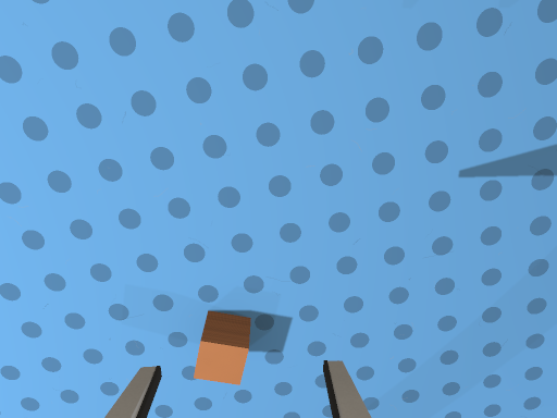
Q1. Distance of the block located at column 223, row 348 from the lens? [centimetres] Roughly is fine.
A1. 29

Q2. Straight-line distance, the block located at column 223, row 348 to the spot at pixel column 355, row 185? [centimetres] Roughly is fine.
A2. 17

Q3. Tell which is farther away: the spot at pixel column 430, row 337 or the spot at pixel column 355, row 185.
A3. spot at pixel column 430, row 337

Q4. Checking: how far is the spot at pixel column 165, row 191 from my camera right now? [centimetres] Roughly is fine.
A4. 29

Q5. Need to know the nearer one: the spot at pixel column 269, row 121 or the spot at pixel column 58, row 324.
A5. spot at pixel column 269, row 121

